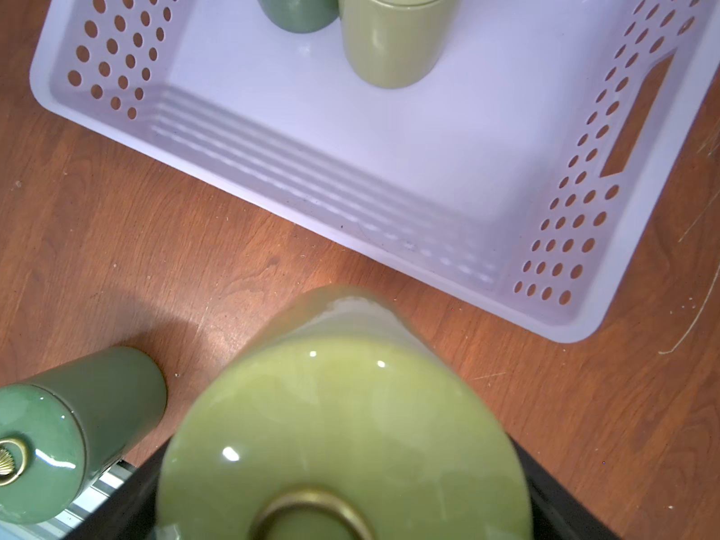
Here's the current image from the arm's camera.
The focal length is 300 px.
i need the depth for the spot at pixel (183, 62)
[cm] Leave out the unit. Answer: 23.0
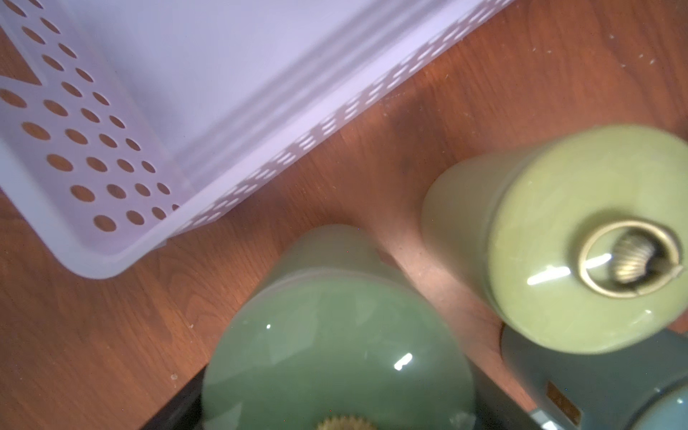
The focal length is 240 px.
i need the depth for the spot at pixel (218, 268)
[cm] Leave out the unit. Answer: 17.9
